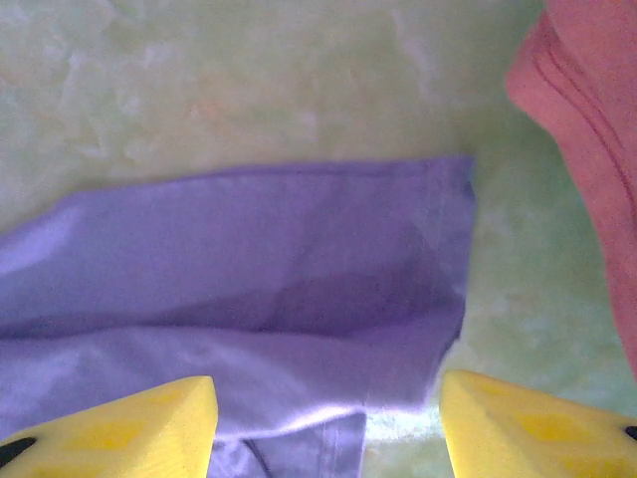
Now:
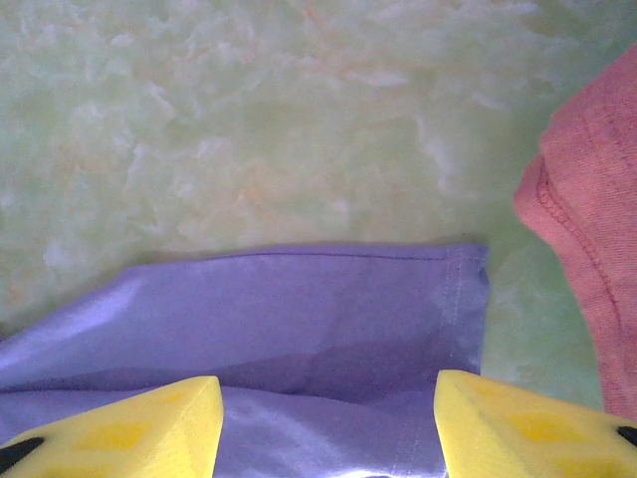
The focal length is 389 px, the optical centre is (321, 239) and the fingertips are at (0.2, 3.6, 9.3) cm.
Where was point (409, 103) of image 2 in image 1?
out of view
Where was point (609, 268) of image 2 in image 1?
[625, 136]
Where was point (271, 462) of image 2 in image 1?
[229, 404]
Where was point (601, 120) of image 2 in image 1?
out of view
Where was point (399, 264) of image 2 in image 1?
[374, 183]
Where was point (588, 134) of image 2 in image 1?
out of view
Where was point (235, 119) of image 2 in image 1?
[186, 20]
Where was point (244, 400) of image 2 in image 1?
[203, 341]
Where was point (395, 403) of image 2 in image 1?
[370, 336]
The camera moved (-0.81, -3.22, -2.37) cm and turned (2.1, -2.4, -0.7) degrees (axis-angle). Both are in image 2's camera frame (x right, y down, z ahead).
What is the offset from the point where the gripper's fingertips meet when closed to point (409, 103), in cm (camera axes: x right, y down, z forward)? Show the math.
In image 1: out of view, so can't triangulate
Estimated depth ≈ 19.6 cm
Right of the camera = (x - centre x) × depth / focal length = (409 - 321) × 19.6 / 389 = 4.4 cm
Down from the camera = (y - centre y) × depth / focal length = (103 - 239) × 19.6 / 389 = -6.9 cm
Offset = (right, down, depth) - fingertips = (4.4, -6.9, 19.6) - (0.2, 3.6, 9.3) = (4.2, -10.5, 10.3) cm
Between the fingers? no
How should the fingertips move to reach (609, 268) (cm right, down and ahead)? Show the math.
In image 1: (625, 136)
Lens distortion: small
Corrected for the turn = (625, 136) rotated by (-2.1, 2.4, 0.7) degrees = (650, 152)
Parallax in y = 152 - 268 = -116 px
Pixels from centre = 152 - 239 = -87 px
Depth = (focal length × move down - pixels from centre × move ahead) / parallax = (389 × (-3.22) - (-87) × (-2.37)) / (-116) = (-1252.58 - 206.19) / (-116) = -1458.77 / (-116) = 12.6 cm
Right of the camera ≈ 9.5 cm
Down from the camera ≈ 0.9 cm
Offset = (right, down, depth) - fingertips = (9.5, 0.9, 12.6) - (0.2, 3.6, 9.3) = (9.3, -2.7, 3.3) cm
Between the fingers? no
